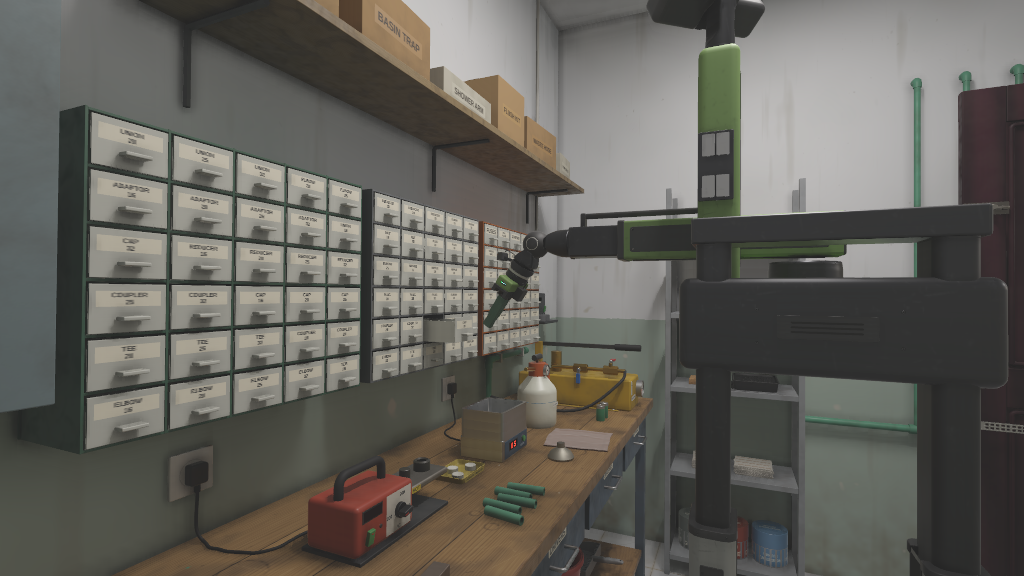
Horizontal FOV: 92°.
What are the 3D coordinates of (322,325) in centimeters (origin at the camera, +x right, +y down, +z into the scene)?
(-40.1, 7.9, 104.8)

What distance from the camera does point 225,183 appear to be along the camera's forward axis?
2.780 ft

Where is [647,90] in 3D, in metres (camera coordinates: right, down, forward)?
(0.747, -1.088, 2.728)

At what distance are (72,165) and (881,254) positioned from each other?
9.226 feet

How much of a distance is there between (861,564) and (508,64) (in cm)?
284.5

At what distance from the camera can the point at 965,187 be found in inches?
65.12

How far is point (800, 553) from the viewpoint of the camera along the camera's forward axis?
214.1 cm

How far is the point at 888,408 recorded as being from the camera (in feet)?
7.438

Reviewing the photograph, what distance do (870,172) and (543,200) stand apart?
155.5 centimetres

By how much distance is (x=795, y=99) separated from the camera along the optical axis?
243.5cm

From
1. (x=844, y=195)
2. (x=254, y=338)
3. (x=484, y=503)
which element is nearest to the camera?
(x=254, y=338)

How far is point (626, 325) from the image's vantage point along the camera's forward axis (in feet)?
9.053

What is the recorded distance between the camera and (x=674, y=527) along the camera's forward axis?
261.1 cm

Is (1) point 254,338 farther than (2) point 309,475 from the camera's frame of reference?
No

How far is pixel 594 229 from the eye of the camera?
4.036 ft

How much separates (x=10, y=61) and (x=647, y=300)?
8.342 feet

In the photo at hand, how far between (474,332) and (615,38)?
6.767 feet

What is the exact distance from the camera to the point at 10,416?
720 millimetres

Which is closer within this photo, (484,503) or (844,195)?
(484,503)

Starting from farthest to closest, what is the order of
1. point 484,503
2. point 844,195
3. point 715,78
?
point 844,195 → point 484,503 → point 715,78

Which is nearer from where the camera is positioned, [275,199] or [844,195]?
[275,199]

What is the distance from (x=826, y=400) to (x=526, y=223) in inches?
65.96

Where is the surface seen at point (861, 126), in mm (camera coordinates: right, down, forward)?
(1640, -758, 2322)
